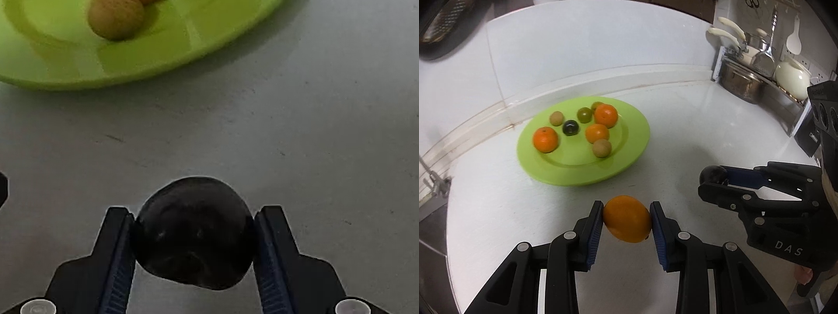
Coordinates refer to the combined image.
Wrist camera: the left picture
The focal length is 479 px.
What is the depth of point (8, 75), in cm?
21.7
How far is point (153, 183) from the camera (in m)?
0.187
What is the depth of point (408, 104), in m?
0.190
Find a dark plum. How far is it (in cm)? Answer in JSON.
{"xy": [193, 245], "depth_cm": 10.2}
